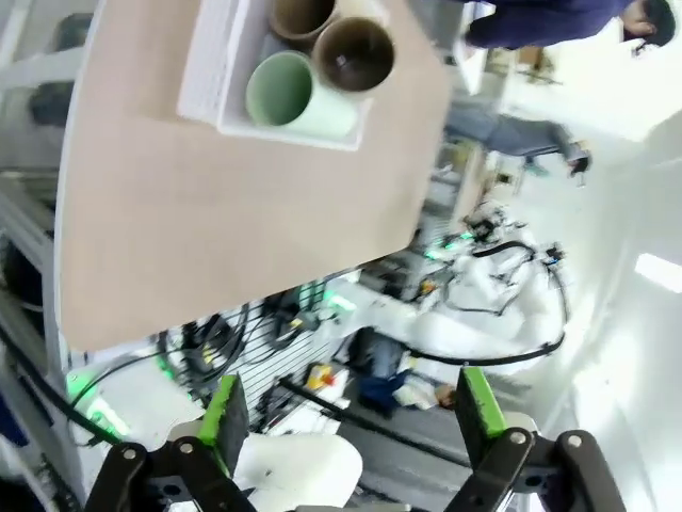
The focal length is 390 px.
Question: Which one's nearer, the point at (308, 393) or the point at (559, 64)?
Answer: The point at (308, 393)

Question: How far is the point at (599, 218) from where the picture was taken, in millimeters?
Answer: Roughly 3892 millimeters

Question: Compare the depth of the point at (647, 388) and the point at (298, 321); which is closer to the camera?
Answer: The point at (298, 321)

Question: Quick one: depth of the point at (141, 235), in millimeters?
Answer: Roughly 348 millimeters

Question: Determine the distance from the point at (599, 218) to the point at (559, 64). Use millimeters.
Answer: Roughly 1886 millimeters

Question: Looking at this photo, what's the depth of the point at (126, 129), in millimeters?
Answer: Roughly 291 millimeters

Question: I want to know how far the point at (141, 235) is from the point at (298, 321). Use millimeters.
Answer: Roughly 648 millimeters

